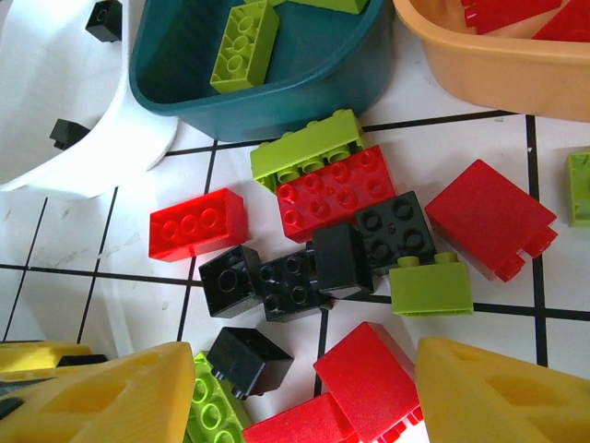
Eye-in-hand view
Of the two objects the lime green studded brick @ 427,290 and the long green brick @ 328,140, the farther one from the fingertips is the long green brick.
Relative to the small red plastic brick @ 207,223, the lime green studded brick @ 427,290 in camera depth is closer.
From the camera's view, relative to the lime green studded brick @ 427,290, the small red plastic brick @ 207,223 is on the left.
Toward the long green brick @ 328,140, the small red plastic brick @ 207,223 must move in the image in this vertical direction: up.
